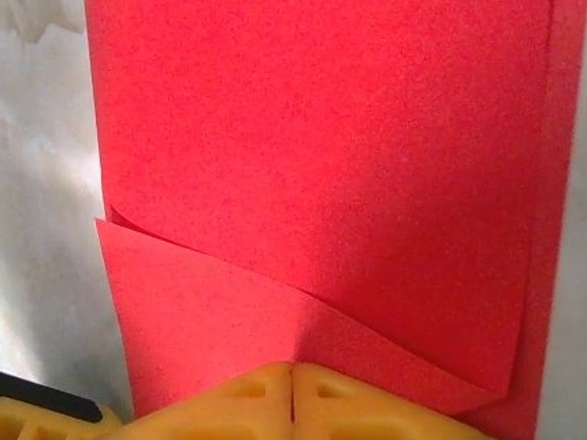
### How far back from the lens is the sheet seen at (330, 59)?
0.073 m

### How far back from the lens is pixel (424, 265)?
0.071 m

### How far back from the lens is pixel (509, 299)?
0.064 m

